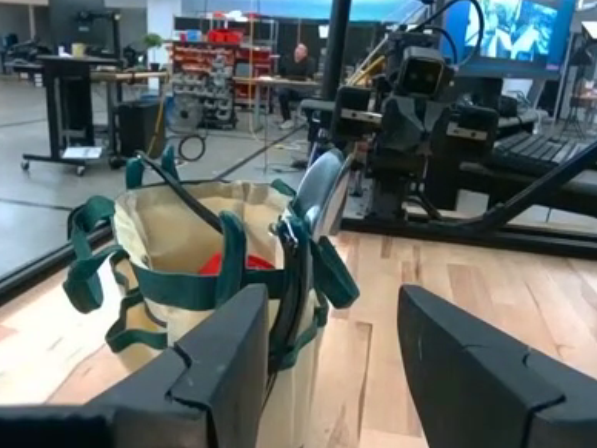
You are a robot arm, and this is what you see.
The camera sees the spot at pixel (233,319) at a depth of 86 mm.
The camera sees the spot at pixel (19,417) at a depth of 35 mm.
The camera sees the spot at pixel (42,265) at a depth of 534 mm.
The camera sees the spot at pixel (405,99) at a depth of 563 mm.
The camera sees the spot at pixel (188,60) at a depth of 4434 mm.
